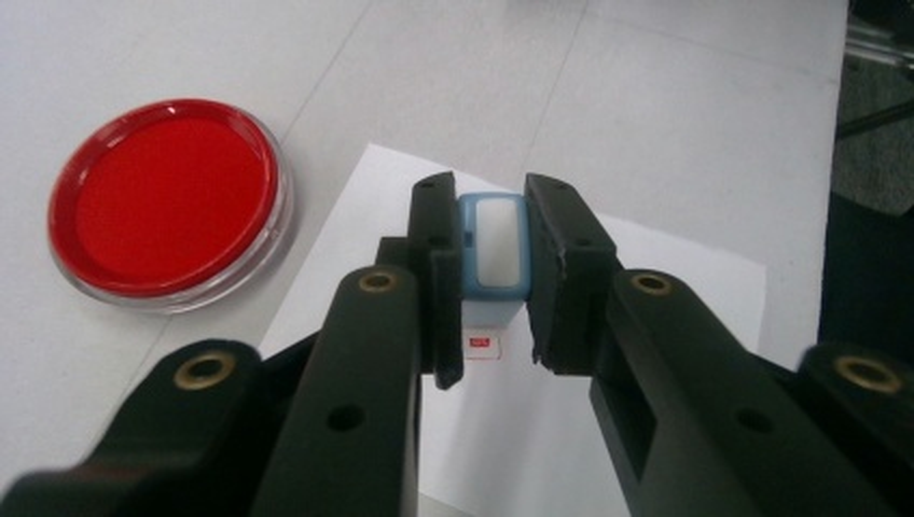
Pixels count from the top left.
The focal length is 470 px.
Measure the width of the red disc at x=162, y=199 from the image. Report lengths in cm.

7.5 cm

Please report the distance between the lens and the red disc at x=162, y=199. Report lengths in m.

0.159 m

